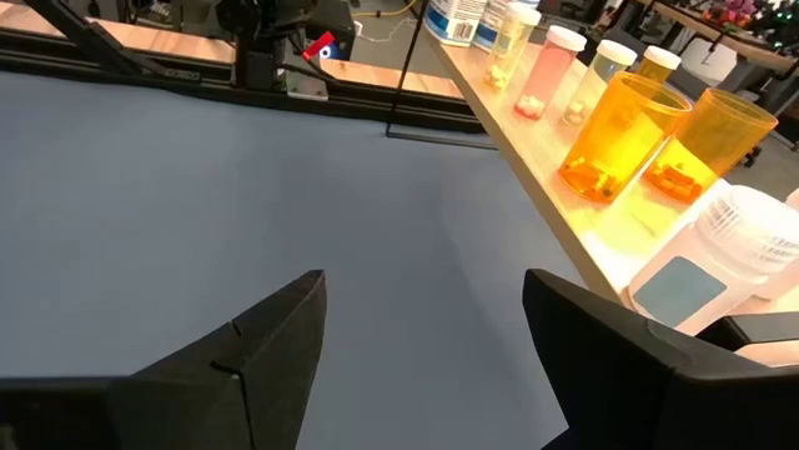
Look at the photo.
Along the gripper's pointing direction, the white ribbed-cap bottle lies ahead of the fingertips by 4.3 cm.
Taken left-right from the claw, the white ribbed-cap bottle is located 10.7 cm to the right.
